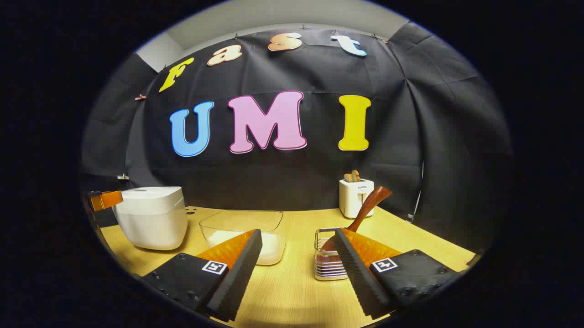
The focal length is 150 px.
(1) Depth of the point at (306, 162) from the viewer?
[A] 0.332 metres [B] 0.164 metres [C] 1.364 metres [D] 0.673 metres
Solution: [D]
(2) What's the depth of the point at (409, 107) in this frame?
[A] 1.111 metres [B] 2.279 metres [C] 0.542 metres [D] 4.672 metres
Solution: [C]
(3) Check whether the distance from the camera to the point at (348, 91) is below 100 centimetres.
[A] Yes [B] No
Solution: [A]
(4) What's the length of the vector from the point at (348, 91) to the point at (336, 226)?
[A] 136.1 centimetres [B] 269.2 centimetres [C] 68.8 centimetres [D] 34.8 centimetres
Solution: [C]
